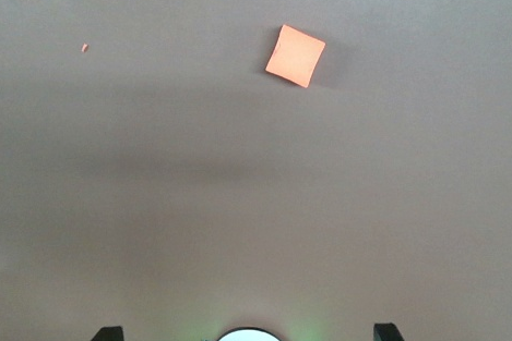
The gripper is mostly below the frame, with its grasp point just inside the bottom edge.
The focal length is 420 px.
The along-axis distance from the fingertips to the orange block works out to 16.2 inches.
The left/right displacement of the orange block relative to the tool tip is 1.6 inches right.
In this camera frame, the fingers aim at the orange block once they move up.
